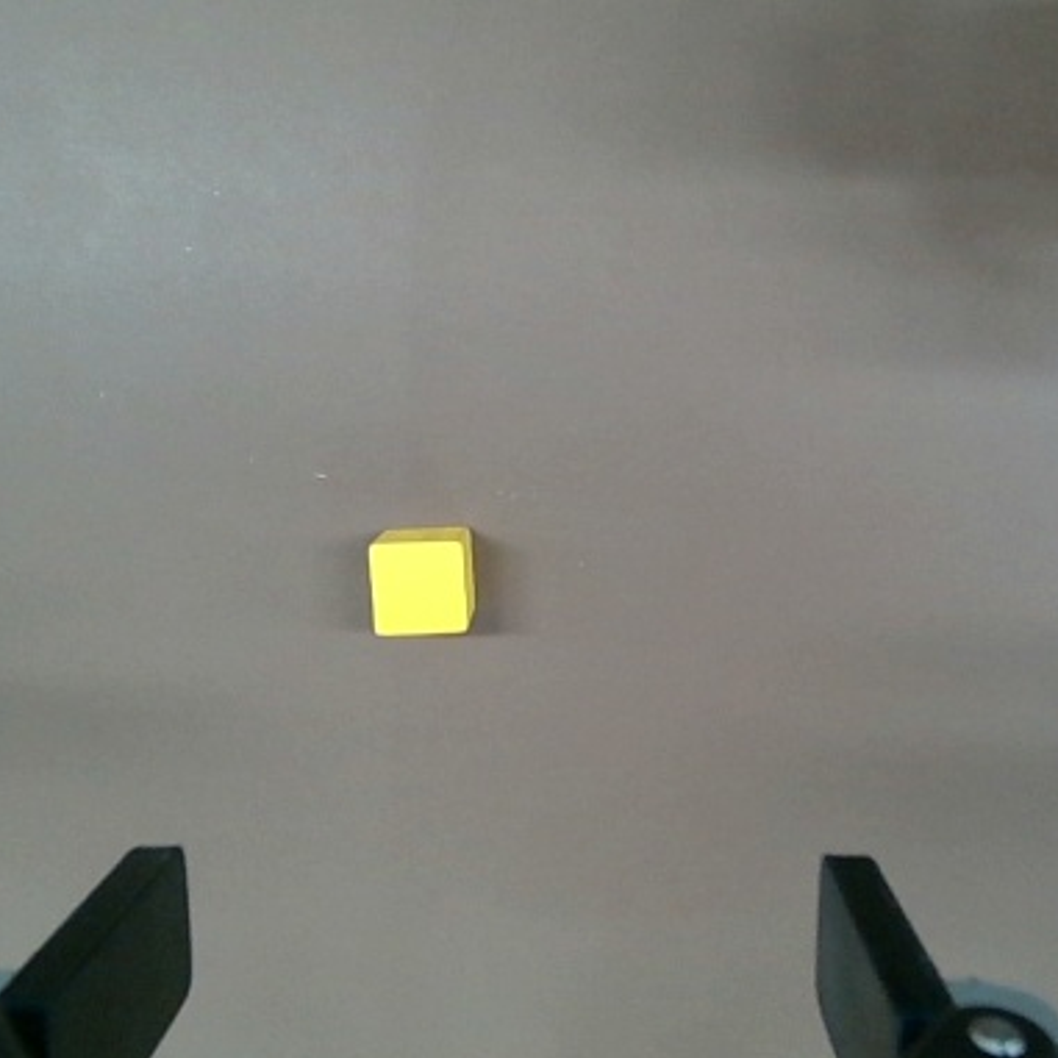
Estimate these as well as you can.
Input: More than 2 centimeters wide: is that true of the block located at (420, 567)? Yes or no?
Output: Yes.
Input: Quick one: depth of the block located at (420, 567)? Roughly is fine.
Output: 55 centimeters.
